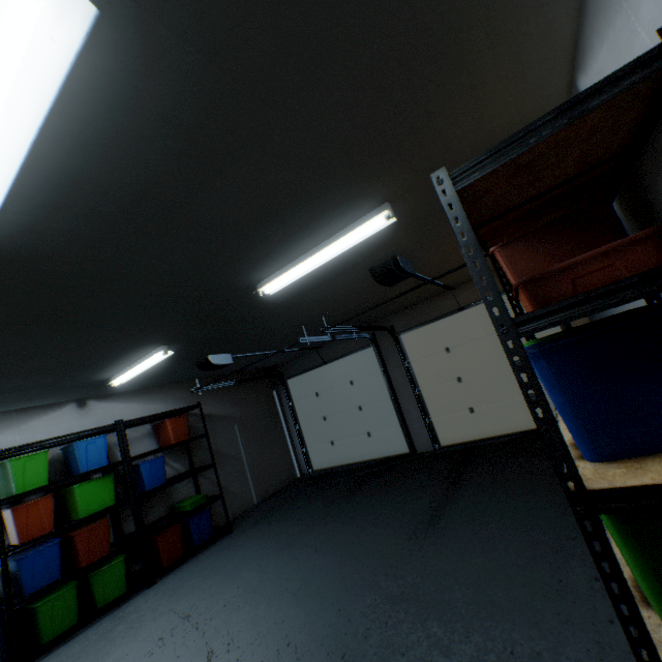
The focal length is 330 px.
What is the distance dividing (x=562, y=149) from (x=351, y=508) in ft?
14.2

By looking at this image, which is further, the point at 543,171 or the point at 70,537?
the point at 70,537

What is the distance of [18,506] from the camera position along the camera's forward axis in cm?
332

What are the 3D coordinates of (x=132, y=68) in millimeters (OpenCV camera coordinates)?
(-546, -723, 913)

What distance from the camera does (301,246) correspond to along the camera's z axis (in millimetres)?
2273

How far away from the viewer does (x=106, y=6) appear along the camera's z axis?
773mm

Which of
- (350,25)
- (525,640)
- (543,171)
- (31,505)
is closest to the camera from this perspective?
(350,25)

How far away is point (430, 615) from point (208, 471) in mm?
4517

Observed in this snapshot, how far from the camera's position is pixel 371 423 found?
6348mm

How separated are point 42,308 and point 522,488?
165 inches

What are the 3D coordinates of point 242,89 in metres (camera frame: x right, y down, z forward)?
(-0.29, -0.78, 1.07)

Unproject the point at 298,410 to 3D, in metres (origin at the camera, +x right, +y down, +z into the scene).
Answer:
(-0.72, 1.75, 7.31)

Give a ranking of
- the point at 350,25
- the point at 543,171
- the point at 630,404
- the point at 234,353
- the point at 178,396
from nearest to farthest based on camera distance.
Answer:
the point at 630,404
the point at 350,25
the point at 543,171
the point at 234,353
the point at 178,396

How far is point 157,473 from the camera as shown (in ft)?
14.6

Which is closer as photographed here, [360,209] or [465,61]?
[465,61]

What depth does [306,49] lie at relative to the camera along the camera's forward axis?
1.01 meters

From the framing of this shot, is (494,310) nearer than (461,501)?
No

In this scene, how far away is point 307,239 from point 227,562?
3.87 meters

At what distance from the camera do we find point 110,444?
182 inches

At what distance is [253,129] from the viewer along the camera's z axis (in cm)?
123

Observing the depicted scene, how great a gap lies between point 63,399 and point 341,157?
4.79 m

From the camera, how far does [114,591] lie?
12.0 ft

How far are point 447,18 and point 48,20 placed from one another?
1.09 m
